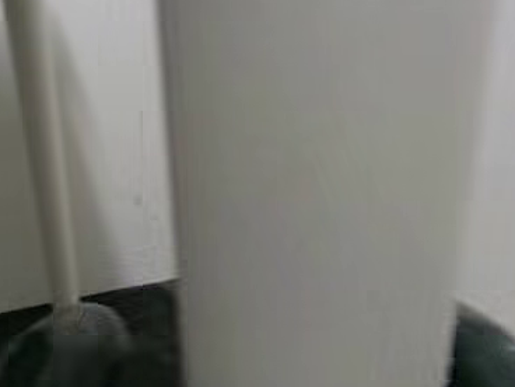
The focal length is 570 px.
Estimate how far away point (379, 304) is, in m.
0.06
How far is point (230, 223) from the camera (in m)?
0.06
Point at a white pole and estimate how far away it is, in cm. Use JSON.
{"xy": [322, 53], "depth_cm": 5.6}
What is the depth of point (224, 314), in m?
0.06
